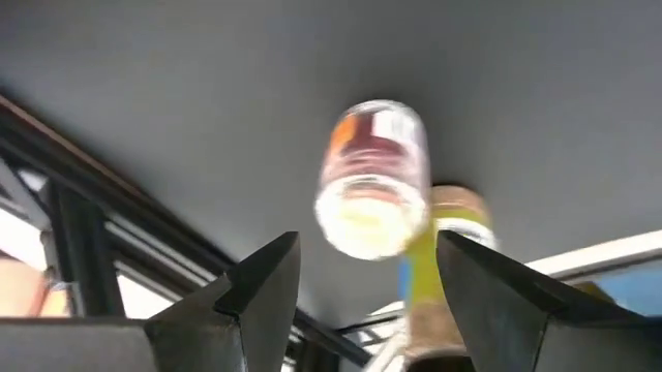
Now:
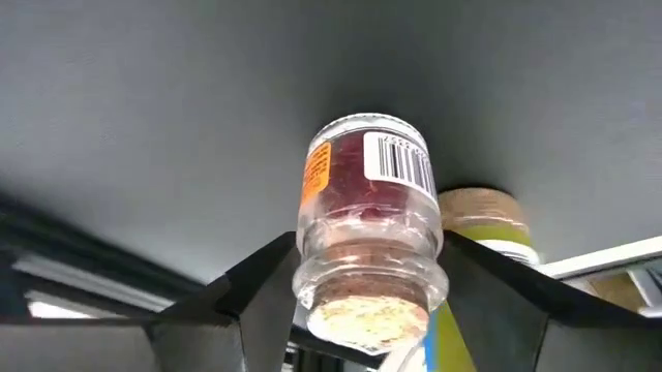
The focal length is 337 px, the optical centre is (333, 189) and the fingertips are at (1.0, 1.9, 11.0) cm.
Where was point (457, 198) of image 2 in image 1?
[437, 191]
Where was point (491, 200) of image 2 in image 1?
[461, 194]
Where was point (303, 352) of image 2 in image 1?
[306, 344]
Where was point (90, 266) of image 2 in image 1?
[160, 236]
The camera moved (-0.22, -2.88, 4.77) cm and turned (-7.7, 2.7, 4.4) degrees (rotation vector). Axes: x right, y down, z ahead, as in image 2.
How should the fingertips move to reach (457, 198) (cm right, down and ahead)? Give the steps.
Match in image 1: (437, 191)
Lens distortion: small
Corrected for the turn = (437, 191) rotated by (7.7, -2.7, -4.4) degrees = (419, 138)
Shift in y = 138 - 198 = -60 px
Pixels from centre = 138 - 189 = -51 px
Depth = (focal length * move down - pixels from centre * move ahead) / shift = (337 * (-2.88) - (-51) * 4.77) / (-60) = (-970.56 - (-243.27)) / (-60) = -727.29 / (-60) = 12.1 cm
Right of the camera = (x - centre x) * depth / focal length = (457 - 333) * 12.1 / 337 = 4.5 cm
Down from the camera = (y - centre y) * depth / focal length = (198 - 189) * 12.1 / 337 = 0.3 cm
Offset = (right, down, depth) - fingertips = (4.5, 0.3, 12.1) - (1.0, 1.9, 11.0) = (3.5, -1.6, 1.1) cm
Between the fingers? no
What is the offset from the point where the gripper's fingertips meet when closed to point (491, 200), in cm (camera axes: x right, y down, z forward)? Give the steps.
Match in image 1: (461, 194)
Lens distortion: small
Corrected for the turn = (461, 194) rotated by (7.7, -2.7, -4.4) degrees = (442, 140)
Shift in y = 140 - 200 = -60 px
Pixels from centre = 140 - 189 = -49 px
Depth = (focal length * move down - pixels from centre * move ahead) / shift = (337 * (-2.88) - (-49) * 4.77) / (-60) = (-970.56 - (-233.73)) / (-60) = -736.83 / (-60) = 12.3 cm
Right of the camera = (x - centre x) * depth / focal length = (491 - 333) * 12.3 / 337 = 5.8 cm
Down from the camera = (y - centre y) * depth / focal length = (200 - 189) * 12.3 / 337 = 0.4 cm
Offset = (right, down, depth) - fingertips = (5.8, 0.4, 12.3) - (1.0, 1.9, 11.0) = (4.8, -1.5, 1.3) cm
Between the fingers? no
